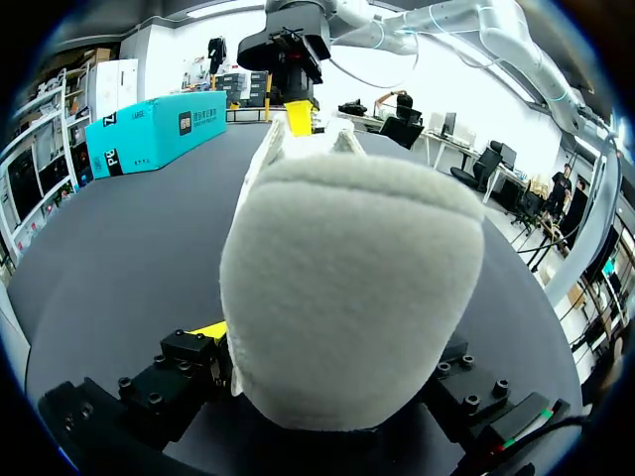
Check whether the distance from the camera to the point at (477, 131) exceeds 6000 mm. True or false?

False.

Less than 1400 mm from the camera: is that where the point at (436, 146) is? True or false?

False.

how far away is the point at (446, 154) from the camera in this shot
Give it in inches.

About 108.0 in.

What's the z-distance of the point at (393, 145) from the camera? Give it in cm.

About 70.0 cm.

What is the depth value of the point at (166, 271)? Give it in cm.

About 14.9 cm.

